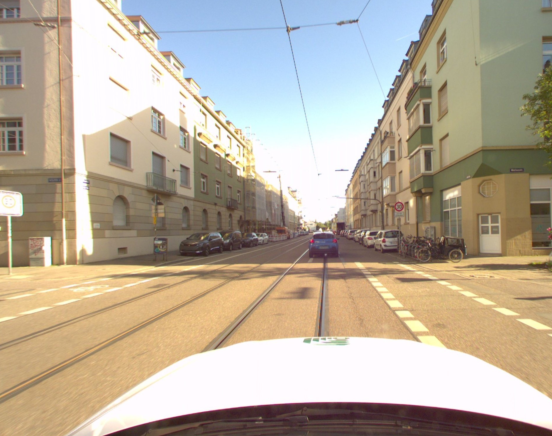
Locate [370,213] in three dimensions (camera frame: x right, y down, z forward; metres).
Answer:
(16.56, -0.75, 47.15)

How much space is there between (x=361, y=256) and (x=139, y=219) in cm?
1466

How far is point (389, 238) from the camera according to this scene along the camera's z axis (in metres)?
18.0

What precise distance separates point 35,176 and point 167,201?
8274mm

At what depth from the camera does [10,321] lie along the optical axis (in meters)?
6.02

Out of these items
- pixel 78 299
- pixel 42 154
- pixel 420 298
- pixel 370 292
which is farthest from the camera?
pixel 42 154

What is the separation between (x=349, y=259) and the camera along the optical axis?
13.8m

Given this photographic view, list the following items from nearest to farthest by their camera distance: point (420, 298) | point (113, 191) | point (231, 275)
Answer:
point (420, 298) → point (231, 275) → point (113, 191)

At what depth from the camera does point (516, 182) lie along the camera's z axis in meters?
12.0

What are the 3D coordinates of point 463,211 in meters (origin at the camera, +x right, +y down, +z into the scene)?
(10.39, -0.38, 14.21)

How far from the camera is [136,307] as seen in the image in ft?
21.5

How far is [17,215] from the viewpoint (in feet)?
53.8

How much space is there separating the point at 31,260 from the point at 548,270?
22.0 metres

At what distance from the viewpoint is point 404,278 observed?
7.94 metres

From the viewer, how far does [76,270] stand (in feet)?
45.9

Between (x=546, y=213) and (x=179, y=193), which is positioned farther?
(x=179, y=193)

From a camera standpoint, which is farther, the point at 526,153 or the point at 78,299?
the point at 526,153

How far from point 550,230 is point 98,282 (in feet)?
54.6

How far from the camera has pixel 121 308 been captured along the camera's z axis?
645cm

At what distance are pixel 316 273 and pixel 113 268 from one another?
33.3 ft

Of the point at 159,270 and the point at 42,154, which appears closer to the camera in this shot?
the point at 159,270

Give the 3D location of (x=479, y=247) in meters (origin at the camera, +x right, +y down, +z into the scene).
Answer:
(10.46, 1.49, 13.00)

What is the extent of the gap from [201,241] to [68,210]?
24.0 ft
